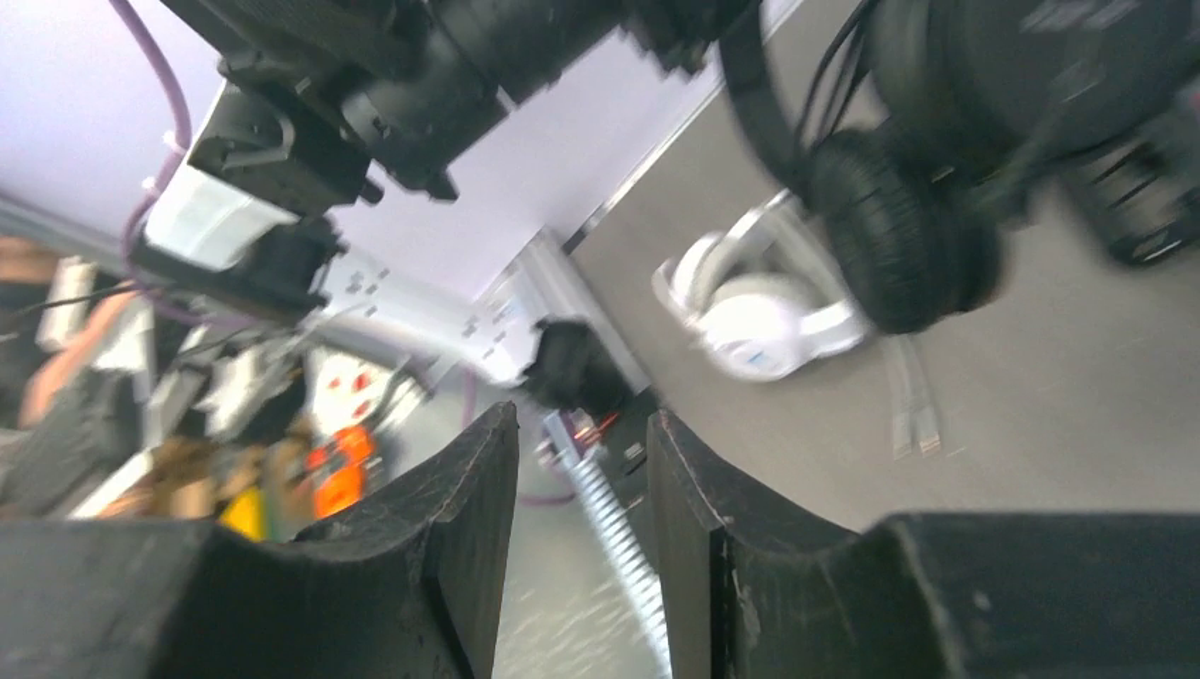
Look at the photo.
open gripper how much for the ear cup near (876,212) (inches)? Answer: About 1.2in, judging by the image.
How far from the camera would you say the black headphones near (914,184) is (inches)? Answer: 6.5in.
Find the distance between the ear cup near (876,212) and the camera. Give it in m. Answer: It's about 0.172m away.
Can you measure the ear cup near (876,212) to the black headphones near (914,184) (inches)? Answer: approx 0.5in
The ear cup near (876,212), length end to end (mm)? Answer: Maybe 65mm.
